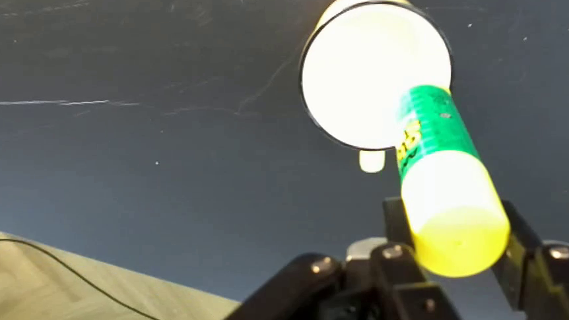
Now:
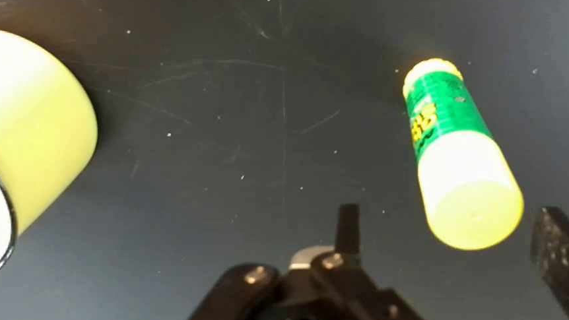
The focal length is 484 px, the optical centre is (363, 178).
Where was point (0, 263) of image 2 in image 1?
hidden
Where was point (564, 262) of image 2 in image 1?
on the gripper
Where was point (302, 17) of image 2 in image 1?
out of view
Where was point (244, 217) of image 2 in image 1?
[529, 73]
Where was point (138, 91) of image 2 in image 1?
[444, 0]
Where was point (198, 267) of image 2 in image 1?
[500, 132]
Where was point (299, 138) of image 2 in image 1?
out of view
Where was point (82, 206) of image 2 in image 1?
hidden
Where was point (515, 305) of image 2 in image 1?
out of view
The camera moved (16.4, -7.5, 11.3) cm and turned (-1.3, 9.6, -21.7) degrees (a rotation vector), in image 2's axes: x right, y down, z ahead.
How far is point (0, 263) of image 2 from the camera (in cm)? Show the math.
Match in image 1: hidden, so can't triangulate
Depth by eye ≈ 20.5 cm
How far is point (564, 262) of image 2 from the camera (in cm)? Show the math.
Match in image 1: it moves with the camera, so can't triangulate
Depth by eye ≈ 14.3 cm
